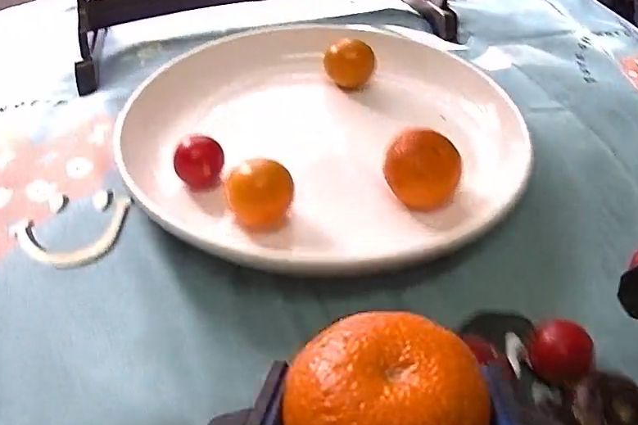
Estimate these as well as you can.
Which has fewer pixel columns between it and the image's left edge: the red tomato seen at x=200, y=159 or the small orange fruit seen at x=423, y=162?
The red tomato
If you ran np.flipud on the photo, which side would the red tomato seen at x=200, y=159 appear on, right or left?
Left
